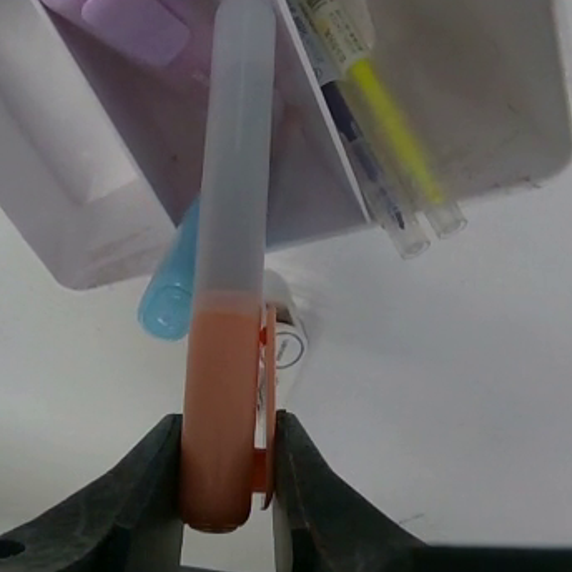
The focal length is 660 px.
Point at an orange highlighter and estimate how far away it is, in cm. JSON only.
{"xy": [218, 463], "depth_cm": 12.3}
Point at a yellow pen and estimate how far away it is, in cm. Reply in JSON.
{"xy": [318, 2], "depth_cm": 18.0}
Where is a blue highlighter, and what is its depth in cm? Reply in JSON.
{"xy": [163, 315], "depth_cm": 15.4}
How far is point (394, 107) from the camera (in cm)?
16.9
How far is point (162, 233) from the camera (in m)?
0.222
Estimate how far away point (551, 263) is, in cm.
33.4
